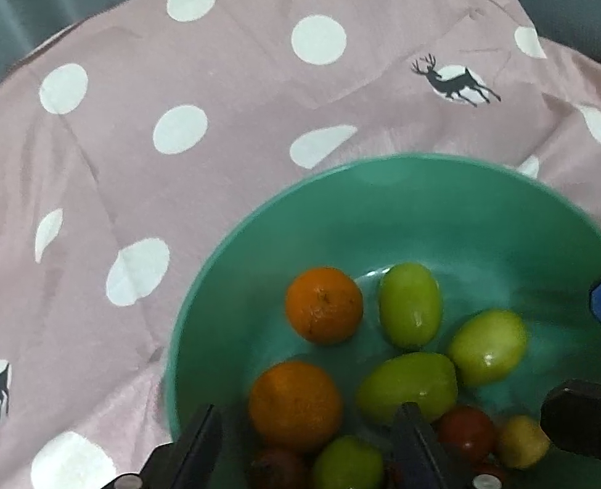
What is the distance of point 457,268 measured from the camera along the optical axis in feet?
0.707

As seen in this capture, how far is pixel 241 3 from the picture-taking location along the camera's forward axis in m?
0.423

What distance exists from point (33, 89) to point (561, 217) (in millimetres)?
556

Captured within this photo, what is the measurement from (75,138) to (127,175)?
10.3 cm

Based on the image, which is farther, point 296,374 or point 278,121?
point 278,121

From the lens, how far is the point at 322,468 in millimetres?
143

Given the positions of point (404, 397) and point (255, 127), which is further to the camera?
point (255, 127)

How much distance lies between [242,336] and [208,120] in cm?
30.9

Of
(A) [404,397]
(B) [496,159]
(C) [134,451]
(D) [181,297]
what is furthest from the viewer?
(B) [496,159]

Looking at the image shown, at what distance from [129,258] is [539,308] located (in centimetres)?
31.8

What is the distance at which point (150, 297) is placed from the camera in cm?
28.0

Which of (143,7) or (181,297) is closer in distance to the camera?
(181,297)

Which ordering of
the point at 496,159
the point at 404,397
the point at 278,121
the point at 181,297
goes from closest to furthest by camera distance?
the point at 404,397 → the point at 181,297 → the point at 496,159 → the point at 278,121

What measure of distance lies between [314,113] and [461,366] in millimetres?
316

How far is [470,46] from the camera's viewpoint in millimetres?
399

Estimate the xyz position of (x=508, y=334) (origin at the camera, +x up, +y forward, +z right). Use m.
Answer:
(-0.040, 0.162, 0.102)

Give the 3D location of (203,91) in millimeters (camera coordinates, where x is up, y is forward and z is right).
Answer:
(191, 430, -117)

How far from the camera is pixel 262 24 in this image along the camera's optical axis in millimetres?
427

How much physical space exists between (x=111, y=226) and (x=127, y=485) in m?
0.332

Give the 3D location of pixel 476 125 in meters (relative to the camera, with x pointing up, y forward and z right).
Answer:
(0.126, 0.341, 0.173)

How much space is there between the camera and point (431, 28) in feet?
1.323

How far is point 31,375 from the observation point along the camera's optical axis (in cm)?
25.8

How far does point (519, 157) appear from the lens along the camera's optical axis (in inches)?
11.78
